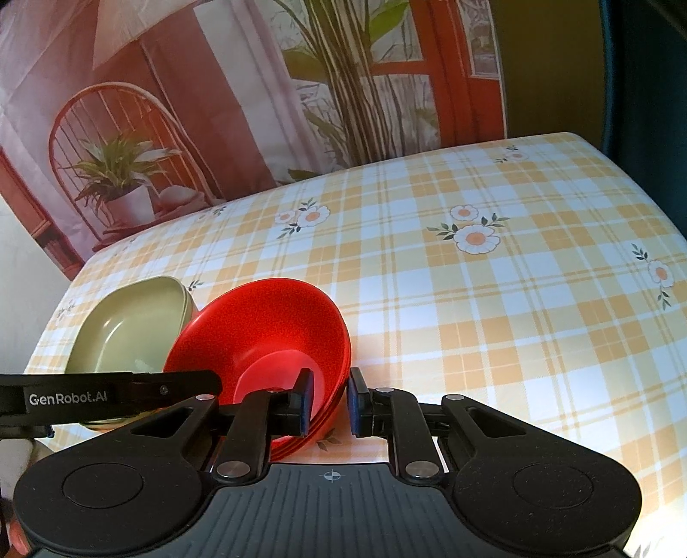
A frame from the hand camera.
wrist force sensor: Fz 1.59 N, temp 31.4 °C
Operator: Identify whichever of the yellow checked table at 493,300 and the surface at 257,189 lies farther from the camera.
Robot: the surface at 257,189
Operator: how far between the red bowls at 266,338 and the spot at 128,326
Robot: 7.4 inches
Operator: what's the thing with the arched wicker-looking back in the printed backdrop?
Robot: a chair
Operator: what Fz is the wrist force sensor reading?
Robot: The wrist force sensor reads an Fz of 1.59 N.
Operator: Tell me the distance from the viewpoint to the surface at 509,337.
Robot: 7.4 inches
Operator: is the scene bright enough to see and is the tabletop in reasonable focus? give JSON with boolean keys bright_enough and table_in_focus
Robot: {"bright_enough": true, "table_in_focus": true}
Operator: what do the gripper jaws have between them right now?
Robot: the rim of a red bowl
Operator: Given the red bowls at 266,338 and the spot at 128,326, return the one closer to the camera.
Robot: the red bowls
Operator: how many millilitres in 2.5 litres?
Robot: 2500 ml
